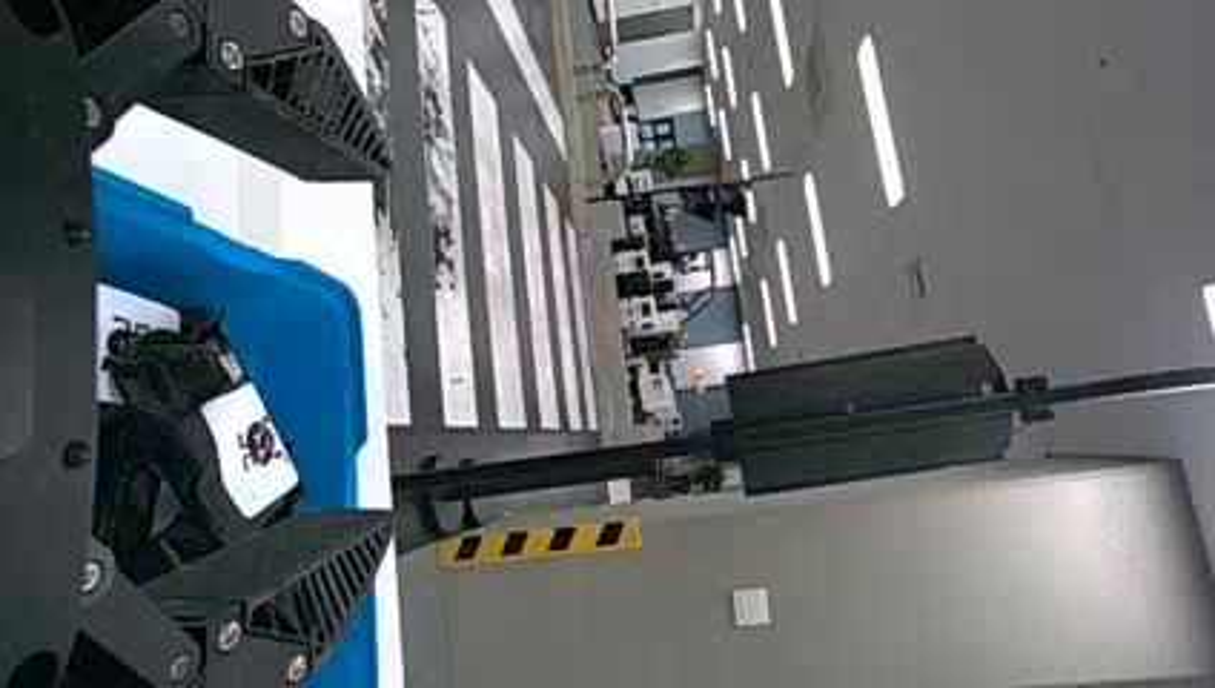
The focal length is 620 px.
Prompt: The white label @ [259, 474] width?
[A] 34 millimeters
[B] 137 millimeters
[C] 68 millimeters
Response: [A] 34 millimeters

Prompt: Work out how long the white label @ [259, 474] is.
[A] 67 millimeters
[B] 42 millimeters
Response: [A] 67 millimeters

